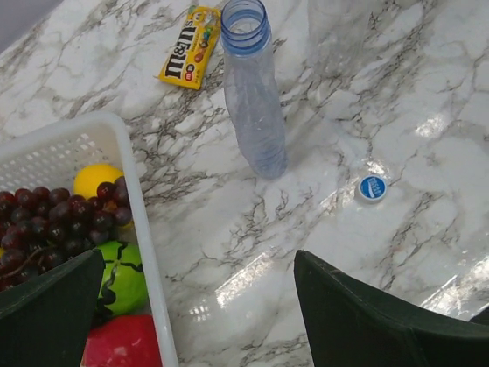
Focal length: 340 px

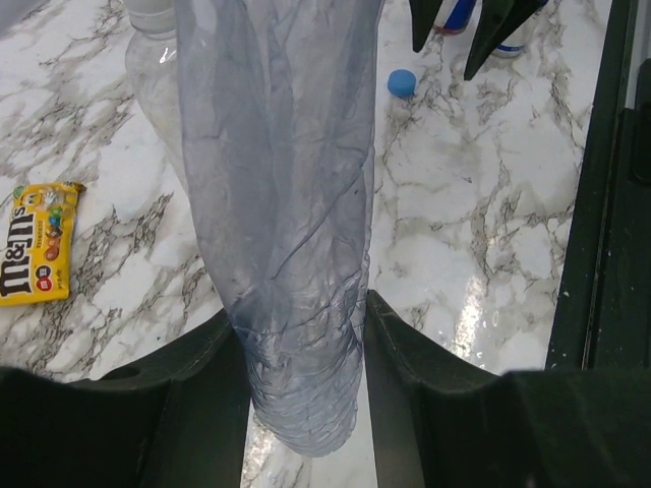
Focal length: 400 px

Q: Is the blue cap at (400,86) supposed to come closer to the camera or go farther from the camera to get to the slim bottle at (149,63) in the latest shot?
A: closer
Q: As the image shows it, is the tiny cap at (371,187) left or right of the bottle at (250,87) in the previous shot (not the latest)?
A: right
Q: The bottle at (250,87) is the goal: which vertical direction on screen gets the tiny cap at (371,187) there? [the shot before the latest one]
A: up
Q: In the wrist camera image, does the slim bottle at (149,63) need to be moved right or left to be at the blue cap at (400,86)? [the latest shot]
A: right
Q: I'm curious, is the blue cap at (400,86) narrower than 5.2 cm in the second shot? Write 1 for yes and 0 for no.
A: 1
